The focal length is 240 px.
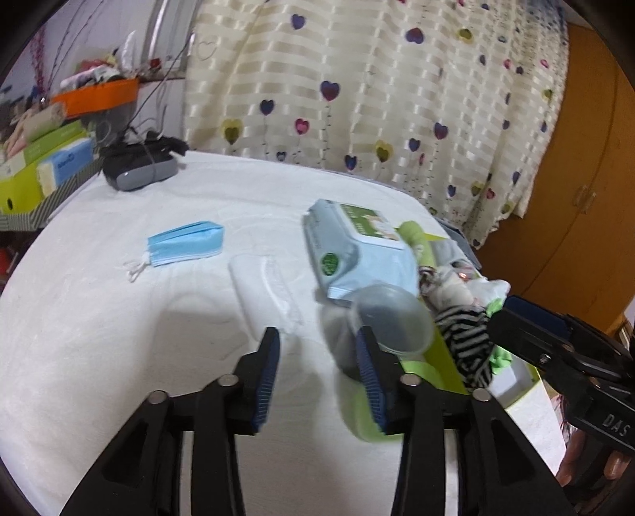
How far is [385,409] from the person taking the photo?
0.224ft

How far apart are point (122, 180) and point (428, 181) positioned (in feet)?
3.137

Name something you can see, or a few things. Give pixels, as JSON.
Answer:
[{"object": "white folded cloth", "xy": [264, 292]}, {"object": "desk", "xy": [99, 337]}]

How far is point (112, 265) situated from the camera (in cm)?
19.9

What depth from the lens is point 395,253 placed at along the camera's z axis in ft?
0.755

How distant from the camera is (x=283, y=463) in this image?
0.415 ft

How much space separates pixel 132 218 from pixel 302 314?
10.42 inches

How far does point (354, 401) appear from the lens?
175mm

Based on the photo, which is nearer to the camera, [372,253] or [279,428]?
[279,428]

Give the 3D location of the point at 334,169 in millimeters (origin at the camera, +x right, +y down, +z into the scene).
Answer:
(54, -311, 716)

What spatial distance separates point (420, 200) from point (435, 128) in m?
0.301

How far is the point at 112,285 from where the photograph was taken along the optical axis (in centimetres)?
18.2

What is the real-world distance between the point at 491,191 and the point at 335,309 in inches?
38.19

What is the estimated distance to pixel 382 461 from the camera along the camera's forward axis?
13.9 cm

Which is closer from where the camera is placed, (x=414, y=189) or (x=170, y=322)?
(x=170, y=322)

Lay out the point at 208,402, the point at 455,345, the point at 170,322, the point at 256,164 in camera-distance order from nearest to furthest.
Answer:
the point at 208,402 < the point at 170,322 < the point at 455,345 < the point at 256,164

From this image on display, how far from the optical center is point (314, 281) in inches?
10.47

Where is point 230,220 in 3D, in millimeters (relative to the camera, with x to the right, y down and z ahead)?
(-116, -65, 308)
